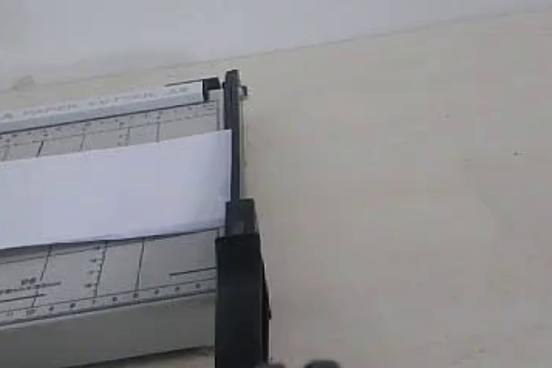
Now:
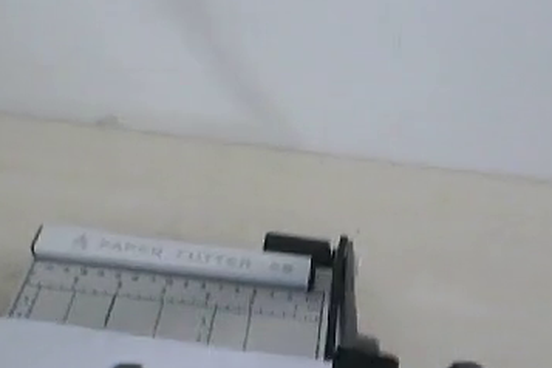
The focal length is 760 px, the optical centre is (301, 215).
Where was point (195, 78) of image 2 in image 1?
[88, 12]
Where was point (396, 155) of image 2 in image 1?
[272, 42]
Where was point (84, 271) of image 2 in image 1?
[14, 135]
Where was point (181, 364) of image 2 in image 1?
[106, 161]
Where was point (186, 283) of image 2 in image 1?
[102, 121]
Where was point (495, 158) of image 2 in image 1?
[352, 20]
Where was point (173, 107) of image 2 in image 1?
[77, 48]
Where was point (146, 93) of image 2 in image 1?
[50, 41]
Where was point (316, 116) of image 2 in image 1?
[196, 22]
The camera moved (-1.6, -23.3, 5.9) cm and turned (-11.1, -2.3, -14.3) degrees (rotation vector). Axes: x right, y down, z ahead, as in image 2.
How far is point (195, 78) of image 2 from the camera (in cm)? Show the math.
Same point in image 1: (88, 12)
Lens distortion: small
With the camera's turn undone = (88, 12) rotated by (11.1, 2.3, 14.3) degrees = (184, -200)
Shift in y = -200 − 78 = -278 px
Pixels from centre = -200 − 215 = -415 px
Depth = (focal length × move down − pixels from centre × move ahead) / shift = (760 × (-23.3) − (-415) × 5.9) / (-278) = (-17708 − (-2448.5)) / (-278) = -15259.5 / (-278) = 54.9 cm
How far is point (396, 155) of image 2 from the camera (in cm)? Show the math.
Same point in image 1: (272, 42)
Lens distortion: small
With the camera's turn undone = (272, 42) rotated by (11.1, 2.3, 14.3) degrees = (367, -119)
Shift in y = -119 − 155 = -274 px
Pixels from centre = -119 − 215 = -334 px
Depth = (focal length × move down − pixels from centre × move ahead) / shift = (760 × (-23.3) − (-334) × 5.9) / (-274) = (-17708 − (-1970.6)) / (-274) = -15737.4 / (-274) = 57.4 cm
